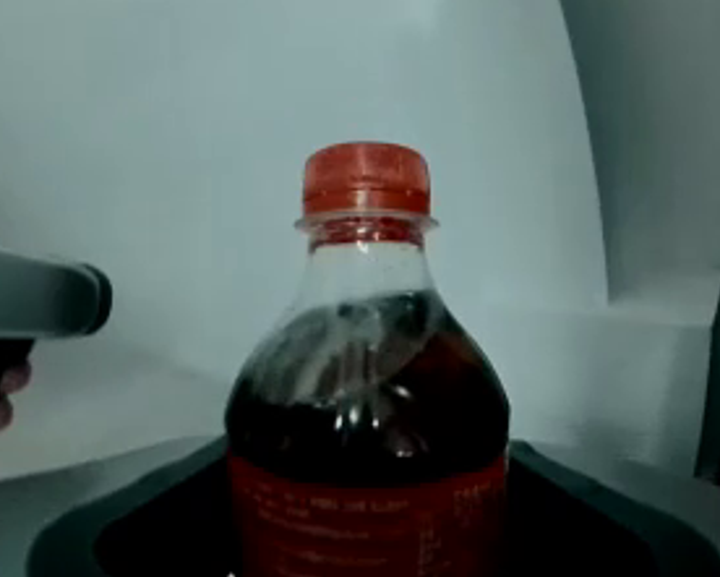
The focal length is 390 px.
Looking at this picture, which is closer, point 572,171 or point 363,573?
point 363,573

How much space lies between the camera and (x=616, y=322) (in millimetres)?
347

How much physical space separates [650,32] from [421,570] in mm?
439

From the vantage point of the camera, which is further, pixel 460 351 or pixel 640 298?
pixel 640 298

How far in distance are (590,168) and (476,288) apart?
20.6cm

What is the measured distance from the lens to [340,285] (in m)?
0.075

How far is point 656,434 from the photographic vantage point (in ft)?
1.170

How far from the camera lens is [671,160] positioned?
313 millimetres

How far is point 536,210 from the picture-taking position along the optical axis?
376 millimetres

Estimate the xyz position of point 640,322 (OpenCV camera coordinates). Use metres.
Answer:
(0.267, 0.037, 0.327)

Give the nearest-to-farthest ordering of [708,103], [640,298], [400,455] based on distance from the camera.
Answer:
[400,455]
[708,103]
[640,298]

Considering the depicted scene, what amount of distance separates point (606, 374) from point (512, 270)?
15.5 centimetres

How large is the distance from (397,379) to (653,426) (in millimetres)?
445

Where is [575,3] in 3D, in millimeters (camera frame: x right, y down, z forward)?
(215, -283, 305)

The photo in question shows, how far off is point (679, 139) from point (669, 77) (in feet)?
0.202

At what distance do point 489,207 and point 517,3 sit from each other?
0.210m

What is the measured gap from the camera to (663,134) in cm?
30.7

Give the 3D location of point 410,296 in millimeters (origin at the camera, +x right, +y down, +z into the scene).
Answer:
(10, 2, 75)

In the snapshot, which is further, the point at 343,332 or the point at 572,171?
the point at 572,171

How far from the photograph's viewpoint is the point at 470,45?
34.1 cm

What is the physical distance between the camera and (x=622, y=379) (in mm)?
366

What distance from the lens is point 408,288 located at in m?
0.076

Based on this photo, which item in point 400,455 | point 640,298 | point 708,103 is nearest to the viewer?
point 400,455
